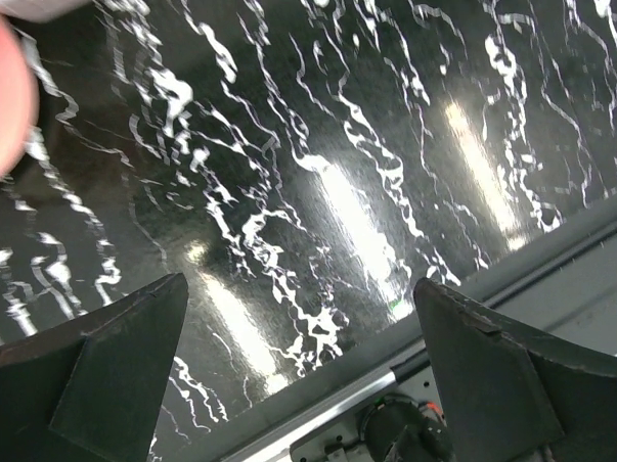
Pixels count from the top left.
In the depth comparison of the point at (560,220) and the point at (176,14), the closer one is the point at (176,14).
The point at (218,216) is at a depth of 14.3 inches.
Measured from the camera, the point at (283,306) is 14.8 inches away.
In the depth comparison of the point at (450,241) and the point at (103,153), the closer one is the point at (103,153).
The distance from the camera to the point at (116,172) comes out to 13.7 inches.
